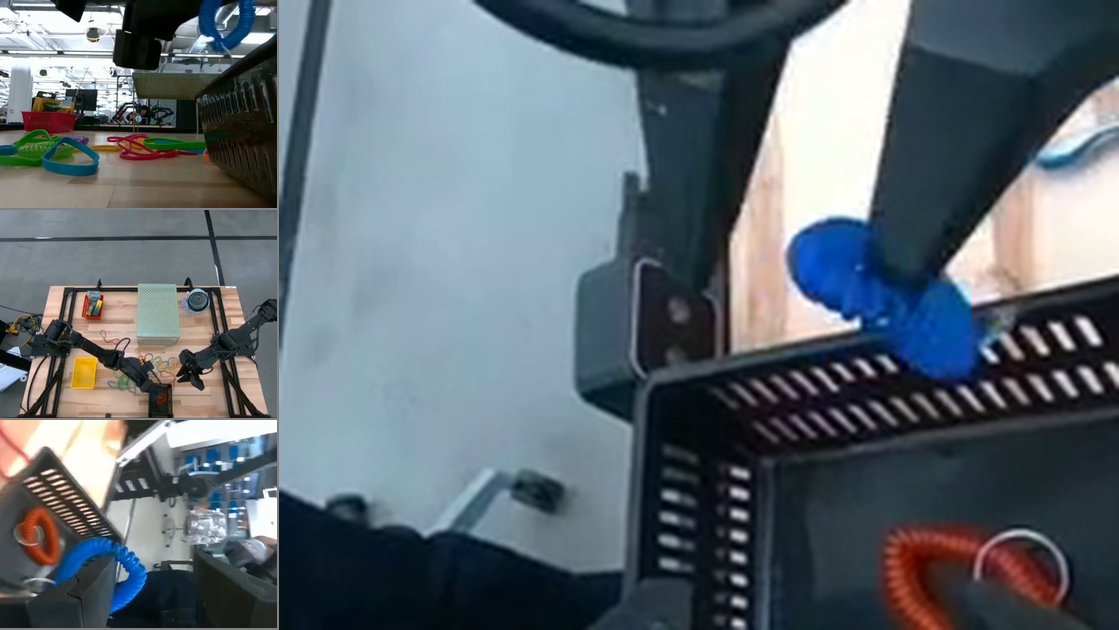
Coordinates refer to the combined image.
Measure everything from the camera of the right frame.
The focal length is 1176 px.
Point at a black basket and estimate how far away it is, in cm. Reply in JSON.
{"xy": [922, 552], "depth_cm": 34.3}
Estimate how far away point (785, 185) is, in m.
0.42
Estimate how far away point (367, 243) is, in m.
2.03
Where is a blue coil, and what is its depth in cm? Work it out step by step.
Location: (875, 304)
Edges: (799, 231), (975, 362)
Size in pixels = sqrt((975 - 799)^2 + (362 - 231)^2) = 219 px
True size ≈ 4.6 cm
Distance from the camera = focal length * true size / size in pixels = 1176 * 4.6 / 219 = 24.7 cm
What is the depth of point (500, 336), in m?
1.76
